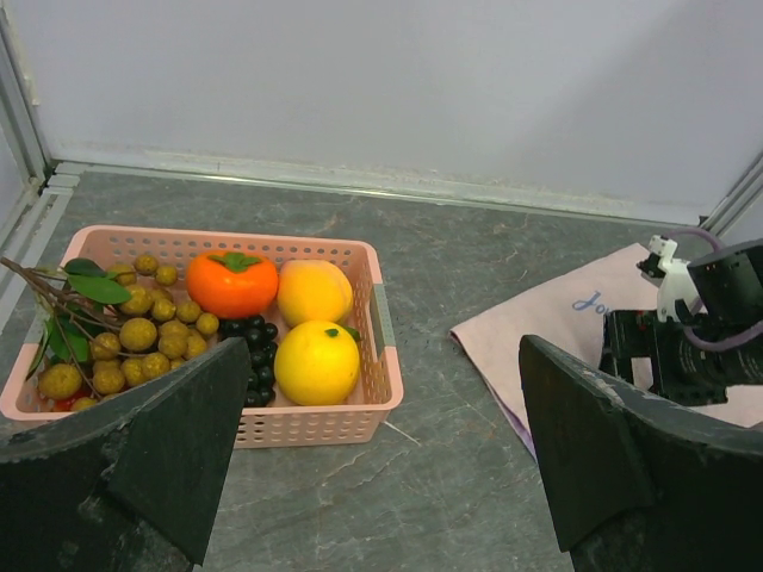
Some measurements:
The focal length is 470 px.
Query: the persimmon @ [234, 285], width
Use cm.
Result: 8.5 cm
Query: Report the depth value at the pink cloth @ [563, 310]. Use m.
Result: 0.622 m
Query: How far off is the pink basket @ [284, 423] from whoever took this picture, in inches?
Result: 15.1 in
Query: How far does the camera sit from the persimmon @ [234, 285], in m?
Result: 0.440 m
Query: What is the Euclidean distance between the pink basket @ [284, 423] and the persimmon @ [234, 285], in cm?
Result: 14.0 cm
